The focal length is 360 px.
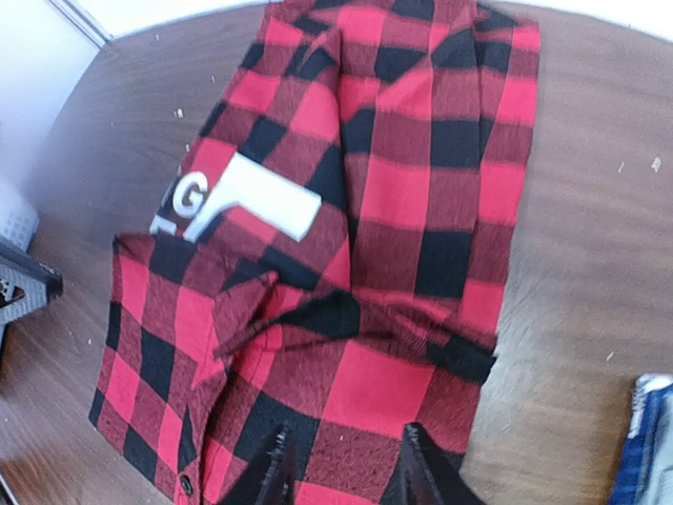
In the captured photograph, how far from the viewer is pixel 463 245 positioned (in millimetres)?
190

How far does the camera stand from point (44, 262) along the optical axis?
32.4 cm

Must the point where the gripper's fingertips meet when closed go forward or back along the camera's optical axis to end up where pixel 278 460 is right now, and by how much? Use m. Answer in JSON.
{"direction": "back", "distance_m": 0.020}

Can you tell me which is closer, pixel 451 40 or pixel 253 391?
pixel 253 391

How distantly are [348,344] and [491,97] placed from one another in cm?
18.3

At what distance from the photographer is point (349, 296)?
0.616 feet

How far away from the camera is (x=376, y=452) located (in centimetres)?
14.5

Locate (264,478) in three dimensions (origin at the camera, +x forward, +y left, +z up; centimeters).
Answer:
(6.4, 1.6, -4.8)

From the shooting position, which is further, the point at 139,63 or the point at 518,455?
the point at 139,63

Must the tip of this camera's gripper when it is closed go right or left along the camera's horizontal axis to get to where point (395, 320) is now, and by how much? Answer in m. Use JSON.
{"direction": "right", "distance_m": 0.026}

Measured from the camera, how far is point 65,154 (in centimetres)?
38.2

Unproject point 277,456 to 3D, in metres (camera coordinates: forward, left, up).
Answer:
(0.073, 0.015, -0.048)

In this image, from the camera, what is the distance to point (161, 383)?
20.0 centimetres

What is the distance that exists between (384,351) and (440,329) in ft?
0.102

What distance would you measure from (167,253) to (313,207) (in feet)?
0.319

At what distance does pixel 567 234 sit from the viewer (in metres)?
0.183

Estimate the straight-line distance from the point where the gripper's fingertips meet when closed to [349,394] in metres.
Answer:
0.075

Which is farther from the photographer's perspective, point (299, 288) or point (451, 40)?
point (451, 40)

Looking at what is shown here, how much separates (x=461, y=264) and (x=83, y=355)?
0.326 meters

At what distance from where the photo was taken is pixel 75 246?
1.012 feet

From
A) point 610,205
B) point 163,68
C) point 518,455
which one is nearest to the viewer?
point 518,455

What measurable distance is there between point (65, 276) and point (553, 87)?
19.00 inches

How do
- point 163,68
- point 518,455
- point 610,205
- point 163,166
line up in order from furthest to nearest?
point 163,68 > point 163,166 > point 610,205 > point 518,455

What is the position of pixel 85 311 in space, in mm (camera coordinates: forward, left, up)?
(275, 243, -58)

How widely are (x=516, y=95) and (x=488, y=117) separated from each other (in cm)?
2.9

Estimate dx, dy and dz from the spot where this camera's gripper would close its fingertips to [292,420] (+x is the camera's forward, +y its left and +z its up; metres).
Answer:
(0.072, 0.026, -0.030)

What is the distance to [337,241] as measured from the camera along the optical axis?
193mm
